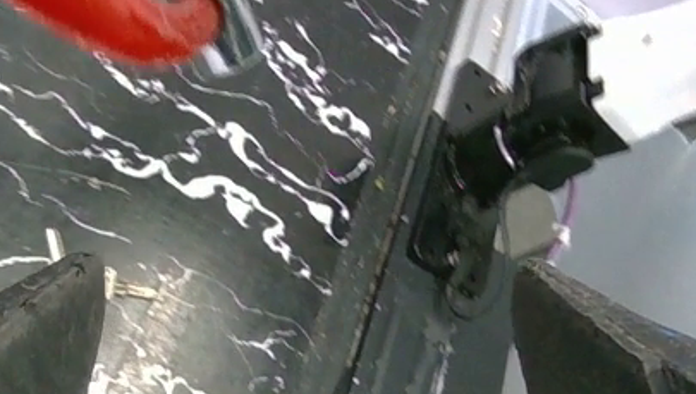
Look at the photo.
Find the depth of the point at x=210, y=305. In inches, please. Answer in JSON.
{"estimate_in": 17.1}
The point at x=267, y=59 to the key located at x=129, y=291, how far (inches)? Answer in JSON.
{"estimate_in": 7.7}
depth from camera for the key located at x=129, y=291
In inches, please. Answer in JSON.
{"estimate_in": 16.1}
Figure out whether the point at x=55, y=212 or the point at x=274, y=255 is nearer the camera. Answer in JSON.
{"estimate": "point at x=55, y=212"}
I'd like the distance from the camera to the point at x=112, y=224. In inches, please. Answer in JSON.
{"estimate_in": 16.4}
please estimate depth for the point at x=361, y=334
In inches, please. Answer in JSON.
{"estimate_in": 19.4}
Camera-to-point at x=267, y=59 range (inches)? Answer in JSON.
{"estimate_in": 20.5}
